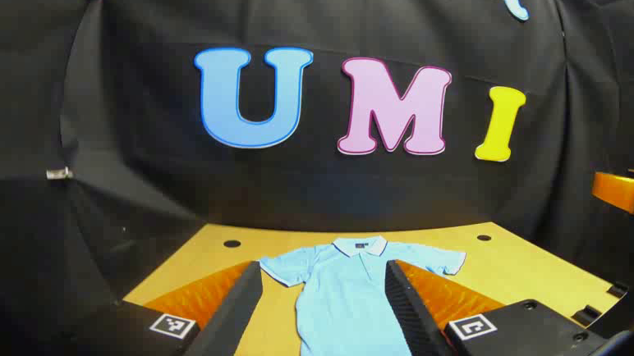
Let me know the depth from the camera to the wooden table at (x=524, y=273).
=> ~50.6 centimetres.
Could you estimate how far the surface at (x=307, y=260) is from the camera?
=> ~70.7 centimetres.
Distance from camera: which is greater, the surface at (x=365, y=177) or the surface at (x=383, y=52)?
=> The surface at (x=365, y=177).
